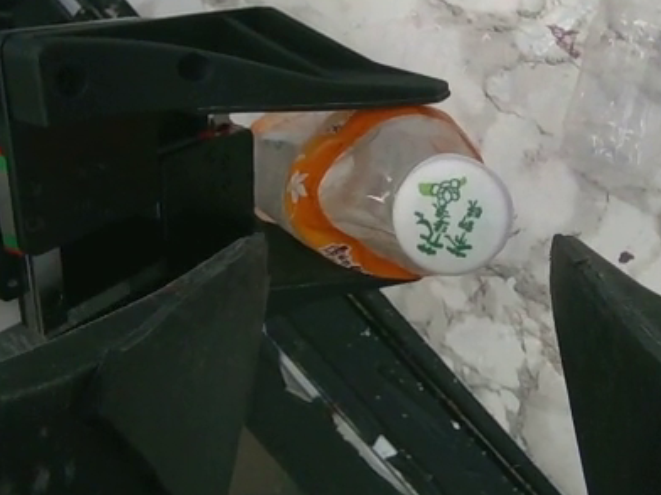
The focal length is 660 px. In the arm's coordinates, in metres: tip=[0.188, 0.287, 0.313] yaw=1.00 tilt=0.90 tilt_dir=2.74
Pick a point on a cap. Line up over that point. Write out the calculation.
Cap: pixel (451, 202)
Going straight down, the gripper lands at: (420, 244)
Offset right in the image: about 0.008 m
Offset up in the image: about 0.010 m
Image right, in the arm's axes = (cos(yaw), sin(yaw)) = (cos(1.00), sin(1.00)) = (0.540, 0.841)
Image up, in the arm's axes = (-sin(yaw), cos(yaw)) = (-0.841, 0.540)
Move = offset right * image right + offset up * image up = 0.008 * (0.540, 0.841) + 0.010 * (-0.841, 0.540) = (-0.004, 0.012) m
Goal = tip + move = (0.188, 0.287) + (-0.004, 0.012) = (0.184, 0.299) m
Distance to move = sqrt((-0.004)^2 + 0.012^2) = 0.013 m
Lined up already (within 0.02 m)? 0.013 < 0.02, so yes
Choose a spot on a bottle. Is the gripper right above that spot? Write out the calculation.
Bottle: pixel (343, 184)
Going straight down, the gripper lands at: (420, 244)
Offset right in the image: about -0.032 m
Offset up in the image: about 0.014 m
Image right, in the arm's axes = (cos(yaw), sin(yaw)) = (cos(1.00), sin(1.00)) = (0.540, 0.841)
Image up, in the arm's axes = (-sin(yaw), cos(yaw)) = (-0.841, 0.540)
Move = offset right * image right + offset up * image up = -0.032 * (0.540, 0.841) + 0.014 * (-0.841, 0.540) = (-0.029, -0.019) m
Goal = tip + move = (0.188, 0.287) + (-0.029, -0.019) = (0.159, 0.268) m
Distance to move = sqrt((-0.029)^2 + (-0.019)^2) = 0.035 m
Lined up (within 0.02 m)? 0.035 >= 0.02, so no
